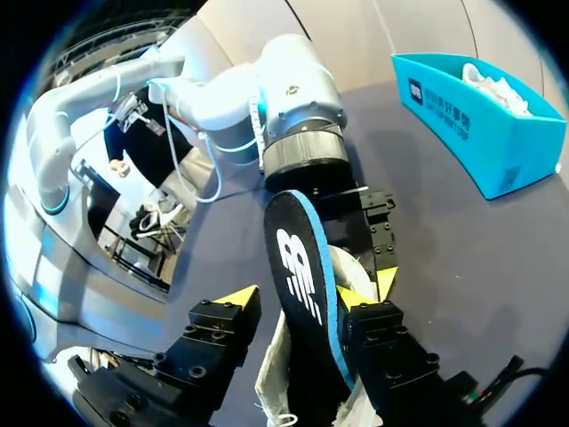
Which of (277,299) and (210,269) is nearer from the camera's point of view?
(277,299)

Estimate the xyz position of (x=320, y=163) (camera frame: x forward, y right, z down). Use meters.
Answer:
(0.112, 0.015, -0.034)

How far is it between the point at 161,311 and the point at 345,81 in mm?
1777

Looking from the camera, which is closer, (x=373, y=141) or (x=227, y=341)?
(x=227, y=341)

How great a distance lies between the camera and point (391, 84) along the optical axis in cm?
46.8

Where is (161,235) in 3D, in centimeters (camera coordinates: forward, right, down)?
(199.7, -179.0, 21.8)

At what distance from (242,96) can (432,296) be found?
33.8 centimetres

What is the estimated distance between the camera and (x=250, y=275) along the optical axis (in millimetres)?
279

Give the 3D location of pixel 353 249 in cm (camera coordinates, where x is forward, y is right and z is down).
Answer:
(23.2, 7.3, 4.0)

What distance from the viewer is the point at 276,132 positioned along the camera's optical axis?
0.198m

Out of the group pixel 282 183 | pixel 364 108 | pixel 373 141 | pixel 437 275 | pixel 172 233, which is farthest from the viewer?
pixel 172 233

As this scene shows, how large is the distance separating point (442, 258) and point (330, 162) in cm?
18.1

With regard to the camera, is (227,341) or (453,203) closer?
(227,341)

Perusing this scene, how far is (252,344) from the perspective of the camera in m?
0.209

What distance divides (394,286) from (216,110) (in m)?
0.317

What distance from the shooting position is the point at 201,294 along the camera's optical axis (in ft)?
0.984

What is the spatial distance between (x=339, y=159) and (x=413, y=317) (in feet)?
0.584

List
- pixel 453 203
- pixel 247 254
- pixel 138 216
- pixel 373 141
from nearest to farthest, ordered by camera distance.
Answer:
pixel 453 203
pixel 247 254
pixel 373 141
pixel 138 216

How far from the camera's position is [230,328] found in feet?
0.233

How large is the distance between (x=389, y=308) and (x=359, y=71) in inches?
62.31

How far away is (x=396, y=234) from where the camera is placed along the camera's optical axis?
0.215 meters

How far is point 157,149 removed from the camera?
2.826ft

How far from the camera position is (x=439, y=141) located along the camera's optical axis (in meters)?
0.258
